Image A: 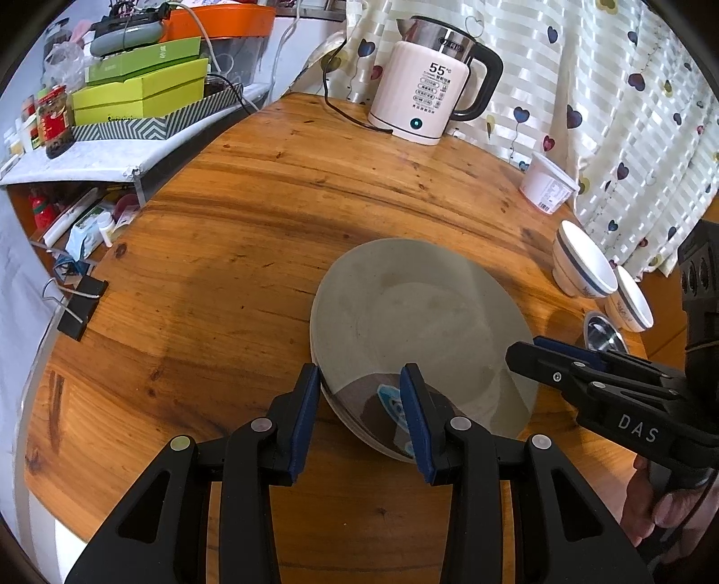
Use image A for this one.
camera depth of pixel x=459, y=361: 5.9 in
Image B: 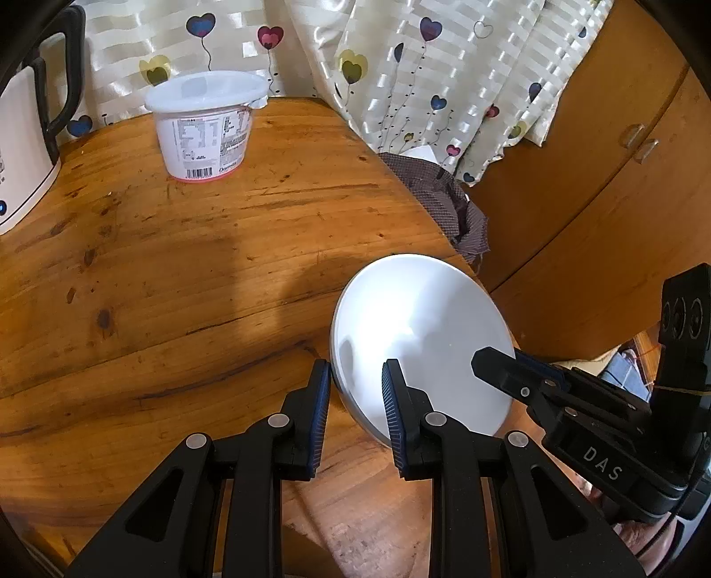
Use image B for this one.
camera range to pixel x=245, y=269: 7.4 in
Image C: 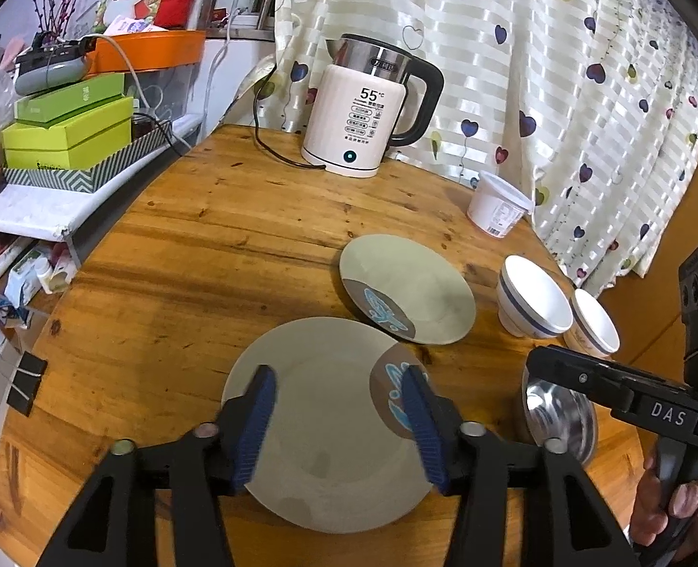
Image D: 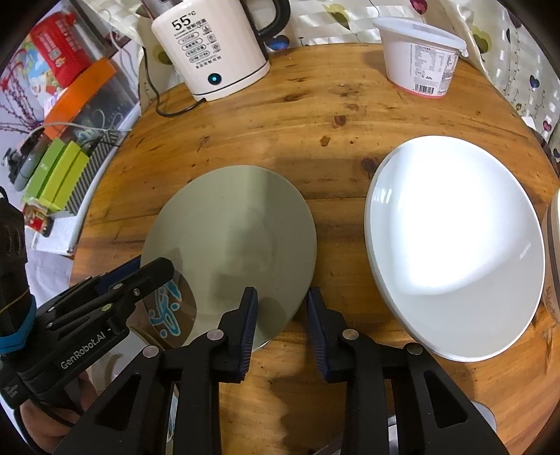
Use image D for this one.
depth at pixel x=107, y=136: 13.7 in
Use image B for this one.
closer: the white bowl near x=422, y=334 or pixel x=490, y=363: Pixel x=490, y=363
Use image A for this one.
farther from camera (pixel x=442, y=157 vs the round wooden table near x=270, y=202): Pixel x=442, y=157
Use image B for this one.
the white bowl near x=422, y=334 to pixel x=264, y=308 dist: 4.2 in
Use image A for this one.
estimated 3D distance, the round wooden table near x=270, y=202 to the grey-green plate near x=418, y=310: 6.4 in
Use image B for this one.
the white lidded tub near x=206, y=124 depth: 6.4 in
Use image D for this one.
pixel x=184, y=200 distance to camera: 7.0 in
